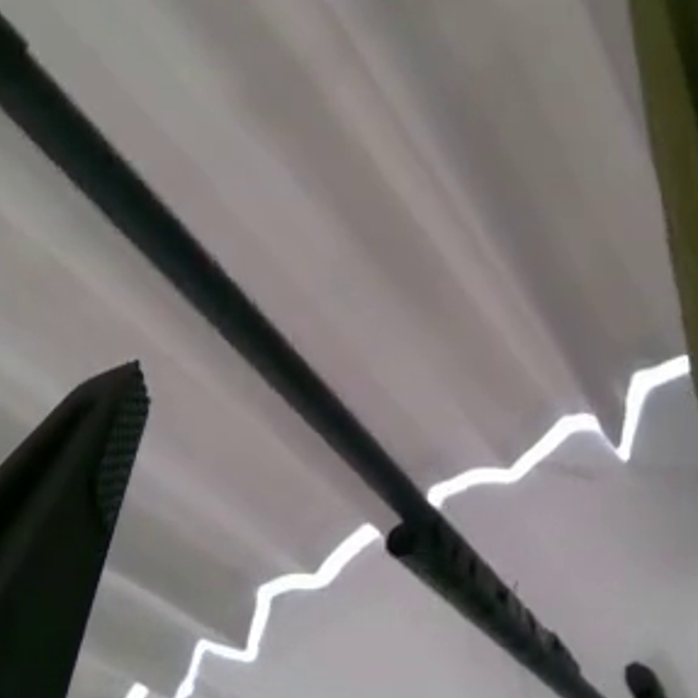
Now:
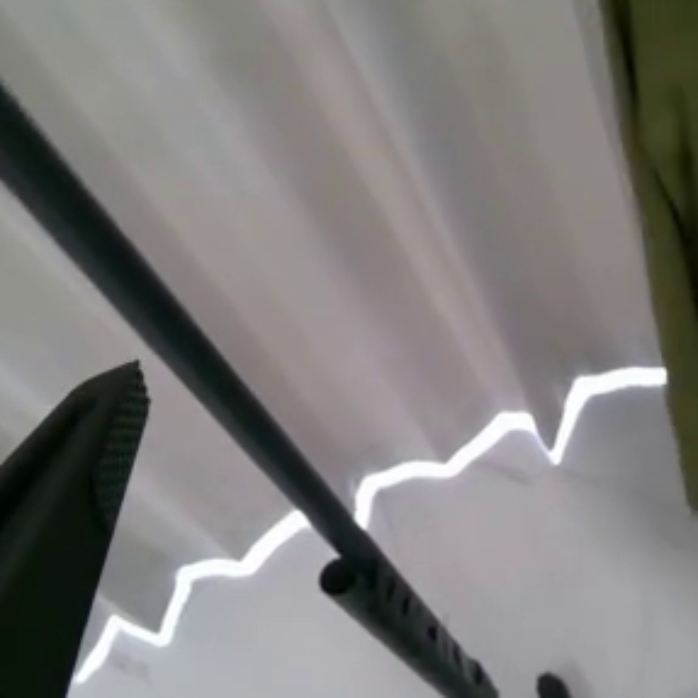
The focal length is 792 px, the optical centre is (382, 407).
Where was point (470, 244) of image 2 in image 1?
[512, 245]
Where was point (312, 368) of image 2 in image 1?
[370, 383]
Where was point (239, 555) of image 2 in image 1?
[314, 569]
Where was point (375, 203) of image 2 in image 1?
[415, 215]
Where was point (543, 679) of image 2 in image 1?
[631, 668]
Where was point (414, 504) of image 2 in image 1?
[485, 509]
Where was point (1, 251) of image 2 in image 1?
[72, 296]
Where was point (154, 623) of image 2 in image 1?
[240, 638]
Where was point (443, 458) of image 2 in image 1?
[507, 463]
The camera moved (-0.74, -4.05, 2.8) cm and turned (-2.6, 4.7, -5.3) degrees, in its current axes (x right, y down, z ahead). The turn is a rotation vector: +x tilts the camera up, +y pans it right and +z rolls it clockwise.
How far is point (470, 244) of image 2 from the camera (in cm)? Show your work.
Match in image 1: (512, 245)
Lens distortion: small
Without the rotation = (512, 245) rotated by (2.6, -4.7, 5.3) degrees = (463, 219)
Shift in y = 219 − 244 = -25 px
Pixels from centre = 219 − 407 = -188 px
Depth = (focal length × move down − pixels from centre × move ahead) ÷ shift = (792 × (-4.05) − (-188) × 2.8) ÷ (-25) = (-3207.6 − (-526.4)) ÷ (-25) = -2681.2 ÷ (-25) = 107.2 cm
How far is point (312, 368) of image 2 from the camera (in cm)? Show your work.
Match in image 1: (370, 383)
Lens distortion: small
Without the rotation = (370, 383) rotated by (2.6, -4.7, 5.3) degrees = (309, 343)
Shift in y = 343 − 368 = -25 px
Pixels from centre = 343 − 407 = -64 px
Depth = (focal length × move down − pixels from centre × move ahead) ÷ shift = (792 × (-4.05) − (-64) × 2.8) ÷ (-25) = (-3207.6 − (-179.2)) ÷ (-25) = -3028.4 ÷ (-25) = 121.1 cm
